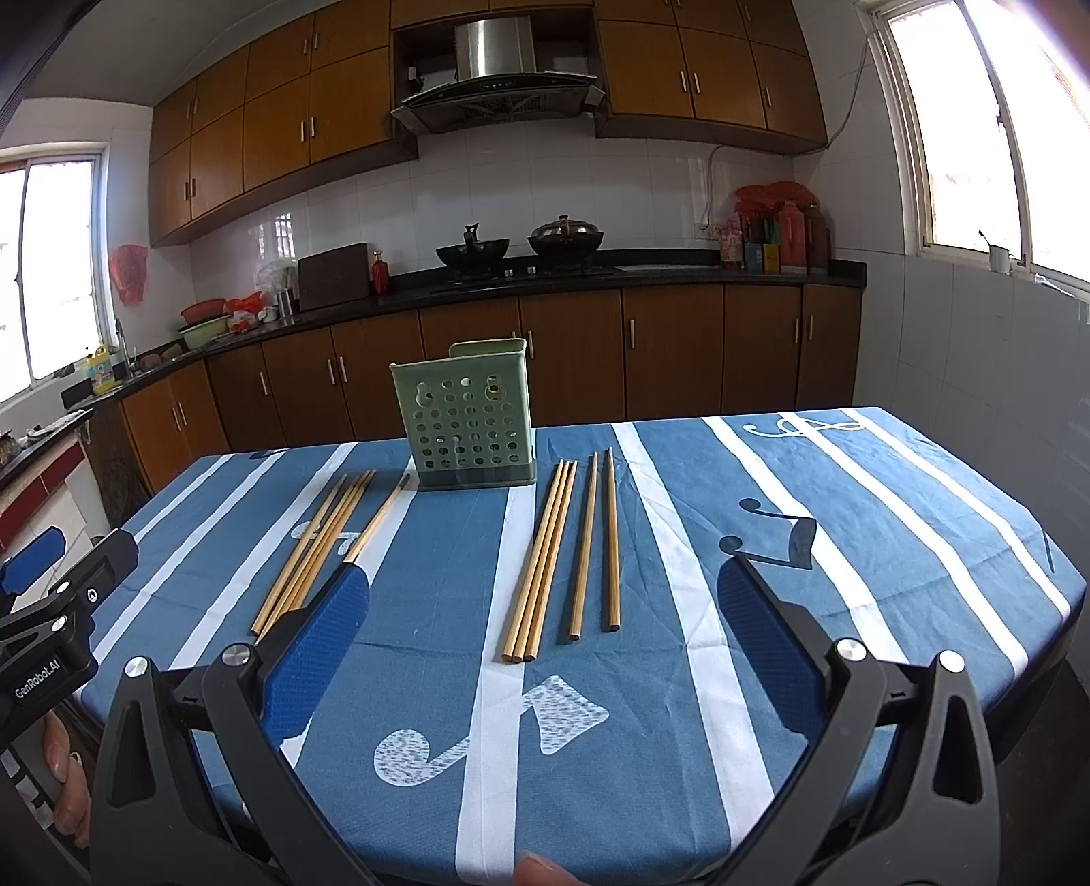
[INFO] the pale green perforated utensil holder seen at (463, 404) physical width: 12.4 cm
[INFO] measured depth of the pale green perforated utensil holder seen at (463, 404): 39.2 cm
